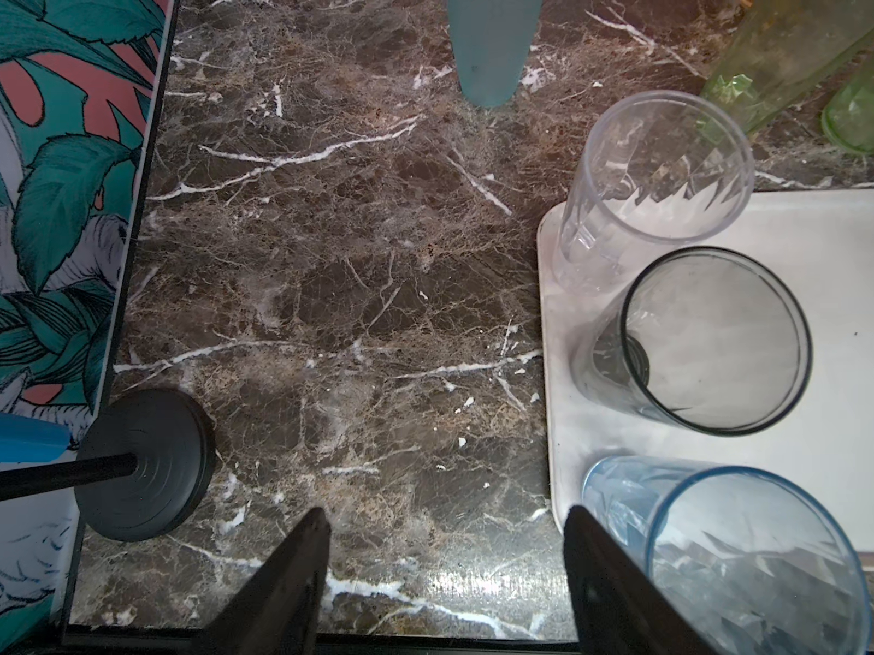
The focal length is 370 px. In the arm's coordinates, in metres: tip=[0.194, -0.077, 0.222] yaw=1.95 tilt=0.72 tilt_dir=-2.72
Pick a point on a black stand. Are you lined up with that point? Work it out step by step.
Black stand: at (138, 474)
Going straight down, the gripper lands at: (455, 453)
Gap right in the image ≈ -0.252 m
Gap up in the image ≈ -0.013 m
Image right, in the arm's axes = (cos(yaw), sin(yaw)) = (cos(1.95), sin(1.95)) = (-0.370, 0.929)
Image up, in the arm's axes = (-sin(yaw), cos(yaw)) = (-0.929, -0.370)
Move = gap right * image right + gap up * image up = -0.252 * (-0.370, 0.929) + (-0.013) * (-0.929, -0.370) = (0.105, -0.229) m
Target = tip + move = (0.194, -0.077) + (0.105, -0.229) = (0.299, -0.306) m
Length of the move = sqrt(0.105^2 + (-0.229)^2) = 0.252 m
Lined up (within 0.02 m)? 0.252 >= 0.02, so no
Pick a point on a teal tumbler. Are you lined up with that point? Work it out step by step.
Teal tumbler: at (491, 25)
Going straight down, the gripper lands at: (455, 453)
Gap right in the image ≈ 0.035 m
Gap up in the image ≈ 0.302 m
Image right, in the arm's axes = (cos(yaw), sin(yaw)) = (cos(1.95), sin(1.95)) = (-0.370, 0.929)
Image up, in the arm's axes = (-sin(yaw), cos(yaw)) = (-0.929, -0.370)
Move = gap right * image right + gap up * image up = 0.035 * (-0.370, 0.929) + 0.302 * (-0.929, -0.370) = (-0.294, -0.079) m
Target = tip + move = (0.194, -0.077) + (-0.294, -0.079) = (-0.100, -0.156) m
Length of the move = sqrt((-0.294)^2 + (-0.079)^2) = 0.304 m
Lined up (within 0.02 m)? 0.304 >= 0.02, so no
